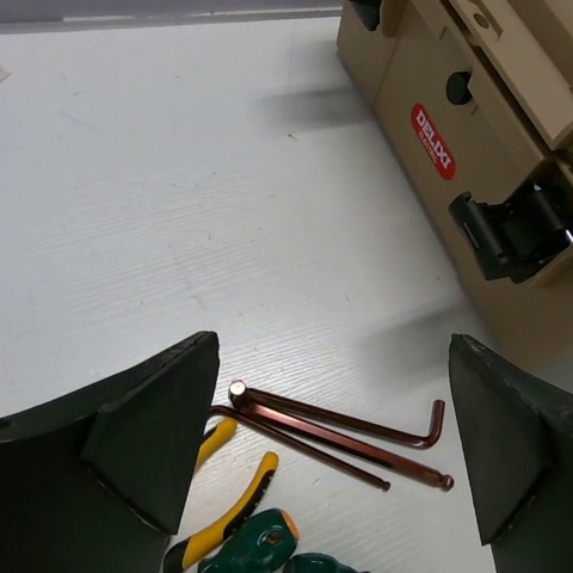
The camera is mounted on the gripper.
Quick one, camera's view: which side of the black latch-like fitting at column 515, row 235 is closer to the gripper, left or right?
Left

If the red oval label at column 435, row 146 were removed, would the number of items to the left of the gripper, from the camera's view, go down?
No

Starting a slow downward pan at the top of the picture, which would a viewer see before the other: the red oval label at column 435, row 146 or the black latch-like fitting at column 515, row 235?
The red oval label

